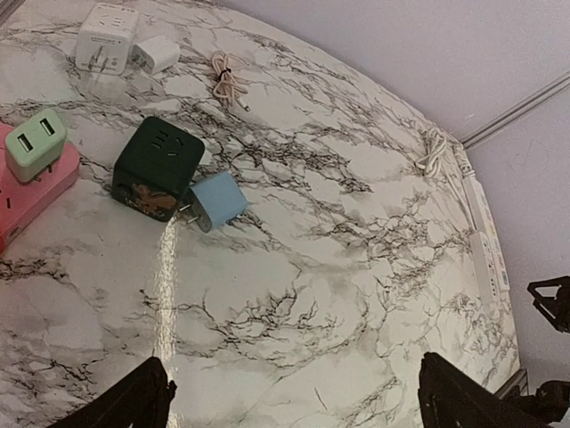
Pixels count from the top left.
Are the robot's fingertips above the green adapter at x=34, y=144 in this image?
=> no
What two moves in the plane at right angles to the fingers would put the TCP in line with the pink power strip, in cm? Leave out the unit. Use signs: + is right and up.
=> (-17.5, 4.2)
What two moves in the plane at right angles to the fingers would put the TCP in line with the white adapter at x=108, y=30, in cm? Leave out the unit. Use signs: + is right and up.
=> (-17.6, 16.3)
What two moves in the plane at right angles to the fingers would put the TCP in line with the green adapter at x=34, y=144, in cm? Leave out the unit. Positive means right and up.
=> (-15.6, 7.3)
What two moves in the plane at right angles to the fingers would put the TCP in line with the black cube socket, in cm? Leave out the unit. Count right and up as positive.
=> (-9.8, 3.8)
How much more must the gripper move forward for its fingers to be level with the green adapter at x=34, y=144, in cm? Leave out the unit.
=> 7.6
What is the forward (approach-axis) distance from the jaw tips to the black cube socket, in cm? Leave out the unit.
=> 13.4
